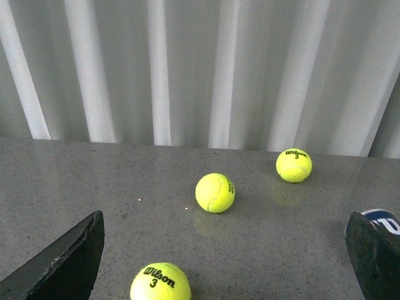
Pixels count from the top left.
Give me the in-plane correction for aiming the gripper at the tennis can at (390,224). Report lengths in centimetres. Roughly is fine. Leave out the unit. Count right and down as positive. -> 25, 20
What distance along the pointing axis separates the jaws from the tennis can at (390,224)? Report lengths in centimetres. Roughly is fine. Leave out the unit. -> 22
